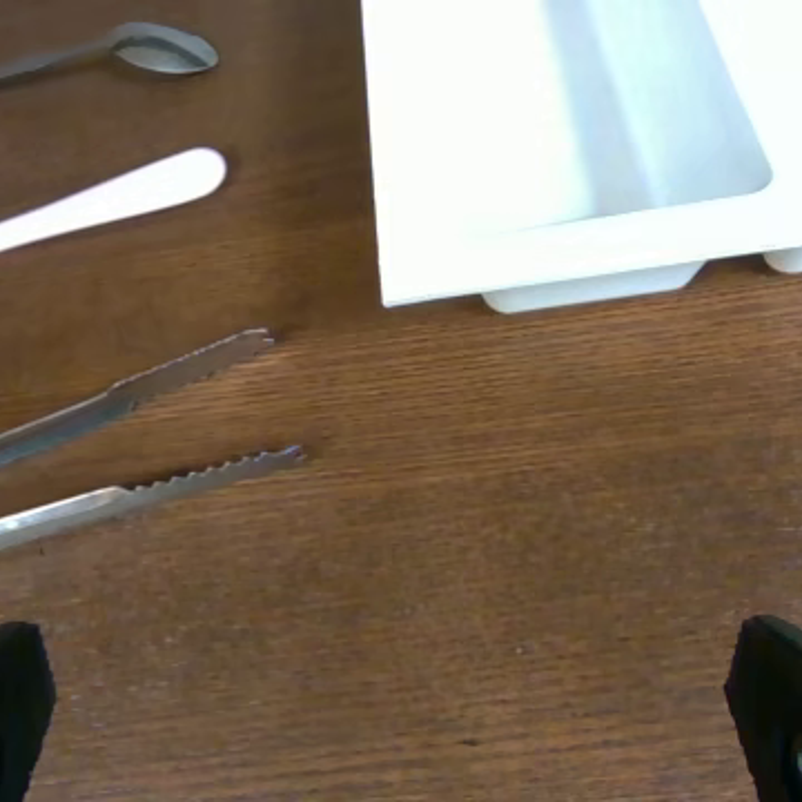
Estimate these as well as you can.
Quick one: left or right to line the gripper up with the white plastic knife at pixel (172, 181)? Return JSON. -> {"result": "left"}
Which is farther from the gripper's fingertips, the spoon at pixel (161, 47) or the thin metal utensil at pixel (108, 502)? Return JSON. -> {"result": "spoon"}
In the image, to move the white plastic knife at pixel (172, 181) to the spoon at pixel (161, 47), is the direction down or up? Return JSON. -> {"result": "up"}
